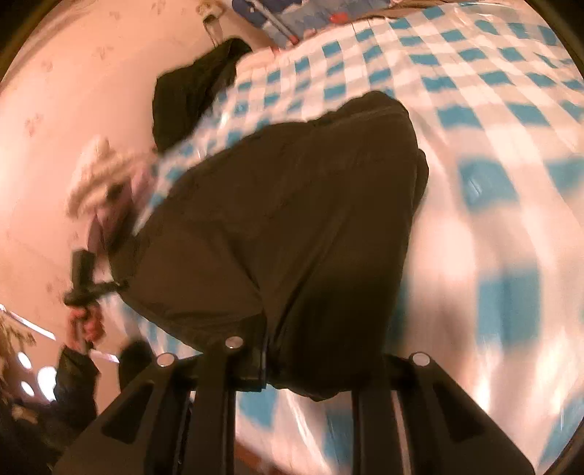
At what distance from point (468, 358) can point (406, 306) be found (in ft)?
0.217

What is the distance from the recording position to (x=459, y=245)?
0.141 meters

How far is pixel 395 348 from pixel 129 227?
0.744 meters

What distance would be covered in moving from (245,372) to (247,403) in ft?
0.600

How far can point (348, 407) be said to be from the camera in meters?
0.142

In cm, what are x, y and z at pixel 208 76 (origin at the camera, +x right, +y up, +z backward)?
(-36.0, 71.9, -70.3)

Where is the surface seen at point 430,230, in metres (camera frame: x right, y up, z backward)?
(0.116, 0.012, -0.164)

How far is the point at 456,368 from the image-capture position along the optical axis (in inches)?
4.08

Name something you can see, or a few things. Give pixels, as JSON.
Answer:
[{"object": "jacket", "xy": [284, 219]}, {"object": "pink wall", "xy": [72, 109]}, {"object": "checked bed cover", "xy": [475, 109]}]

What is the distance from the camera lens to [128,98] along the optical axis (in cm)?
70.6

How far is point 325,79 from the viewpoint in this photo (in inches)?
17.63

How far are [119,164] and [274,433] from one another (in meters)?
0.794

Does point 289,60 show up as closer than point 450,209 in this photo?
No

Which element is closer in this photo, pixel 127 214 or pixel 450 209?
pixel 450 209

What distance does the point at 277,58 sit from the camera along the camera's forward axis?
61.0 cm

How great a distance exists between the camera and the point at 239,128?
24.07 inches

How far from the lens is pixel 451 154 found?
0.571ft

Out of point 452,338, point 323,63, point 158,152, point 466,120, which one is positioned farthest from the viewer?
point 158,152
